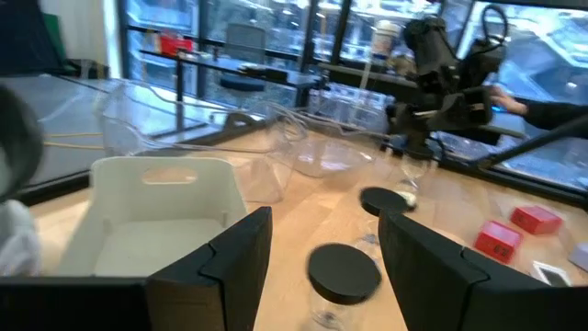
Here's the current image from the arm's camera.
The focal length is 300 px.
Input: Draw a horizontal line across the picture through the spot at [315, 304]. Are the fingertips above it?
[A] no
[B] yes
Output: B
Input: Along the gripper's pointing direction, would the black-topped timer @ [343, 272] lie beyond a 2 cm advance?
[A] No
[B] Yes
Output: B
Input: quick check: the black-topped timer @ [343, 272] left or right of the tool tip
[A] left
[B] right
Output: B
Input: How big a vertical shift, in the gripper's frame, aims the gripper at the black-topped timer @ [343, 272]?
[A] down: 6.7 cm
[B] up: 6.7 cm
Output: A
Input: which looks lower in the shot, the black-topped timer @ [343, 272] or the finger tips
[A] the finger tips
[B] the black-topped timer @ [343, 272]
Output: B
